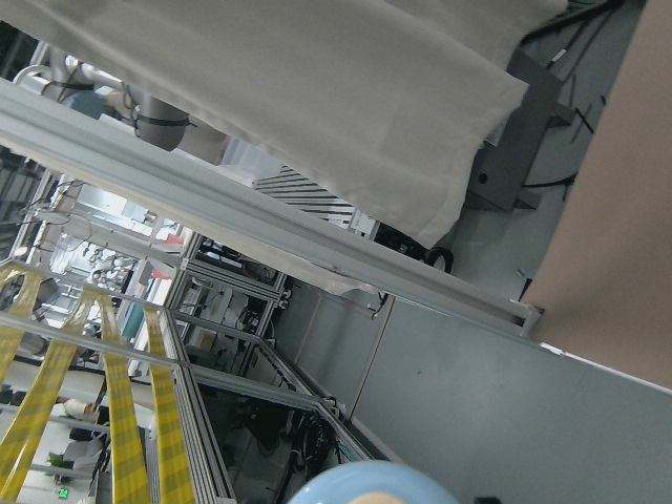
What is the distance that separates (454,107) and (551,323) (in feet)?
2.472

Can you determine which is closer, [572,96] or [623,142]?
[623,142]

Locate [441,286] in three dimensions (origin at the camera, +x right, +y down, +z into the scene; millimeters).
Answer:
(93, 28, 427)

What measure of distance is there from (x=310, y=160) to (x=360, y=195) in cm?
13.5

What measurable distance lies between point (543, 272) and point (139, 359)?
1.902m

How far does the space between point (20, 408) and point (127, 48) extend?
39.71 inches

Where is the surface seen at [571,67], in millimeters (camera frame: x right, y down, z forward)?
(800, -632, 1650)

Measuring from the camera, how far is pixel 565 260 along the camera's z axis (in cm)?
48.6

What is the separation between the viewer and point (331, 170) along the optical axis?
1016 mm

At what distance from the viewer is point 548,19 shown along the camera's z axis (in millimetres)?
1105

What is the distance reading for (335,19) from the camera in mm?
967

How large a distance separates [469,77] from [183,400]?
1.432 meters

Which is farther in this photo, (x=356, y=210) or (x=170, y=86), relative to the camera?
(x=356, y=210)

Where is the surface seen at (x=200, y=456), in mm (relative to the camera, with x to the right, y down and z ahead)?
(-381, 567, 1366)

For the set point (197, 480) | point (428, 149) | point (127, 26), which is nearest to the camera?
point (127, 26)

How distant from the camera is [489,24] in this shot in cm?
114.0

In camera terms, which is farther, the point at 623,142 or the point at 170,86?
the point at 170,86

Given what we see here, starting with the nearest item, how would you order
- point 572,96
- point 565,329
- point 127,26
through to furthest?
1. point 565,329
2. point 127,26
3. point 572,96

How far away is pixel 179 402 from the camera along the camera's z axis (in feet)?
5.937

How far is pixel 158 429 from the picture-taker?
1475 millimetres

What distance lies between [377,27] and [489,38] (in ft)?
1.102

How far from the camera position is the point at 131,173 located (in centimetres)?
32.7

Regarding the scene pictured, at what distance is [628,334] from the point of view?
1.315 ft
